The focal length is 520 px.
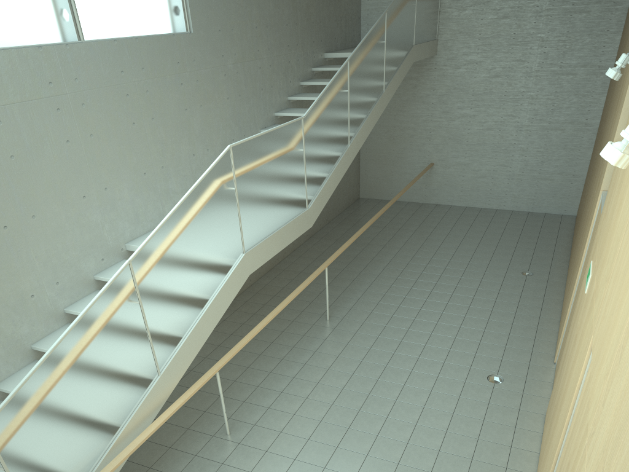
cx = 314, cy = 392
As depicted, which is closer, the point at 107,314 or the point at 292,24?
the point at 107,314

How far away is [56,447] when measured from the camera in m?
3.62

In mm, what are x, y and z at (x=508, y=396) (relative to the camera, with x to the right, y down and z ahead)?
(2190, 50, 5878)

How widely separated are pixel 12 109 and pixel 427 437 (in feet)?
15.7

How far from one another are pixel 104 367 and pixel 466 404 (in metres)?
3.79

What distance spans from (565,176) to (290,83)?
226 inches

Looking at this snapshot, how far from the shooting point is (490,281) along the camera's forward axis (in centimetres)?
831

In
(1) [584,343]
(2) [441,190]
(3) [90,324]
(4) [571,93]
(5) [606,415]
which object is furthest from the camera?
(2) [441,190]

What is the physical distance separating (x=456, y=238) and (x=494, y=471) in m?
6.23

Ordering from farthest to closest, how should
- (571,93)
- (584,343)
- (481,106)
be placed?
(481,106) > (571,93) > (584,343)

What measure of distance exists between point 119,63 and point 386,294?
457 cm

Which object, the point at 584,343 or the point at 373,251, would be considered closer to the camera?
the point at 584,343

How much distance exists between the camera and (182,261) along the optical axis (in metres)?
4.44

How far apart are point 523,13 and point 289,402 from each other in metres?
8.53

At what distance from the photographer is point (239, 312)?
7829mm

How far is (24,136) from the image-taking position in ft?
14.9

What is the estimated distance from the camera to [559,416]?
3.86m

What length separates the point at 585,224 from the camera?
6585 millimetres

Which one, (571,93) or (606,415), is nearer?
(606,415)

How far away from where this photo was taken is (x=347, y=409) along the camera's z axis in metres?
5.83

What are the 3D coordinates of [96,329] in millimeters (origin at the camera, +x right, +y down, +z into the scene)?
(-1556, -447, 3730)

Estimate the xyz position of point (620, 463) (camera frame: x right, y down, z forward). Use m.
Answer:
(0.90, 0.21, 1.53)

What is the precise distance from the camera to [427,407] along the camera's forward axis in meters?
5.79
